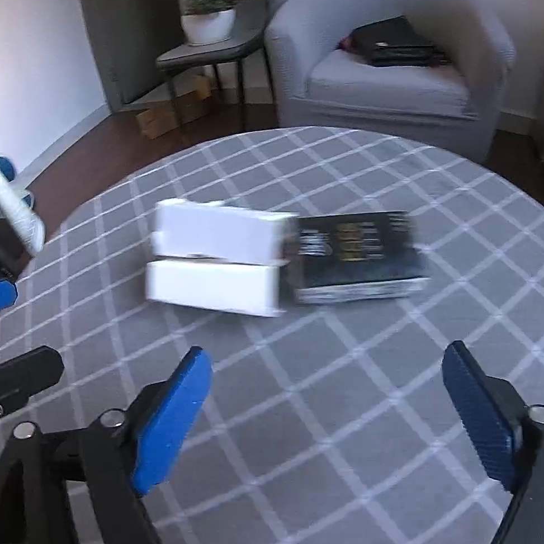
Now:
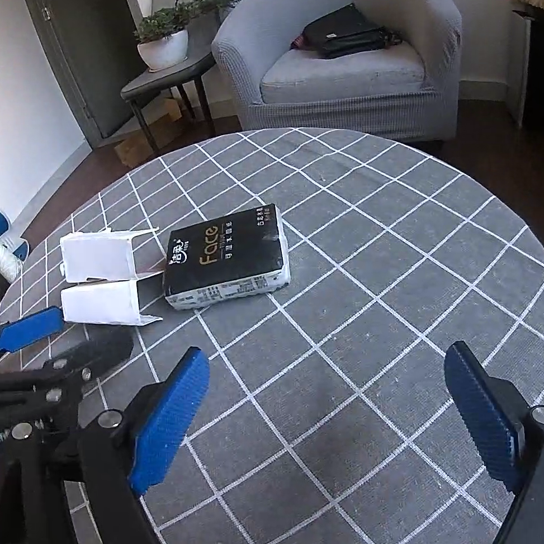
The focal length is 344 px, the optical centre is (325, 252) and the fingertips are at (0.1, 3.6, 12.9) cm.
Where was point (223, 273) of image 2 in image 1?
[370, 273]
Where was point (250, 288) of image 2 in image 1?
[390, 291]
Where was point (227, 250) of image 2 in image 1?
[373, 250]
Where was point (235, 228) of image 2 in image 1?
[379, 229]
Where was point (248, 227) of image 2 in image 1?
[387, 231]
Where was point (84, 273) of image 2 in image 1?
[190, 247]
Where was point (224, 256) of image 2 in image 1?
[369, 256]
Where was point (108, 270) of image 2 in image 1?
[231, 250]
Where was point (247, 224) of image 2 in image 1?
[385, 227]
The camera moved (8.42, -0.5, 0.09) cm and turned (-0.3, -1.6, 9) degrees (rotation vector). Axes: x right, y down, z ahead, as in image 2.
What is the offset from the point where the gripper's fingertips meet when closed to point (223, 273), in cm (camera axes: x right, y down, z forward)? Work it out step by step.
Match in image 1: (370, 273)
Lens distortion: small
Corrected for the turn = (370, 273) rotated by (0.3, 1.6, -9) degrees = (382, 263)
Parallax in x = 382 − 223 = 159 px
Pixels from centre = 382 − 325 = 57 px
Depth = (focal length × move right − pixels from centre × move ahead) / parallax = (344 × 8.42 − 57 × 0.09) / 159 = (2896.48 − 5.13) / 159 = 2891.35 / 159 = 18.2 cm
Right of the camera ≈ -5.6 cm
Down from the camera ≈ 1.1 cm
Offset = (right, down, depth) − fingertips = (-5.6, 1.1, 18.2) − (0.1, 3.6, 12.9) = (-5.7, -2.5, 5.3) cm
Between the fingers? no
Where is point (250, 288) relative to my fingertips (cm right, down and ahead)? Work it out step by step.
Match in image 1: (390, 291)
Lens distortion: small
Corrected for the turn = (390, 291) rotated by (0.3, 1.6, -9) degrees = (405, 278)
Parallax in x = 405 − 250 = 155 px
Pixels from centre = 405 − 325 = 80 px
Depth = (focal length × move right − pixels from centre × move ahead) / parallax = (344 × 8.42 − 80 × 0.09) / 155 = (2896.48 − 7.2) / 155 = 2889.28 / 155 = 18.6 cm
Right of the camera = (x − centre x) × depth / focal length = (250 − 325) × 18.6 / 344 = -4.1 cm
Down from the camera = (y − centre y) × depth / focal length = (288 − 252) × 18.6 / 344 = 1.9 cm
Offset = (right, down, depth) − fingertips = (-4.1, 1.9, 18.6) − (0.1, 3.6, 12.9) = (-4.2, -1.7, 5.7) cm
Between the fingers? no
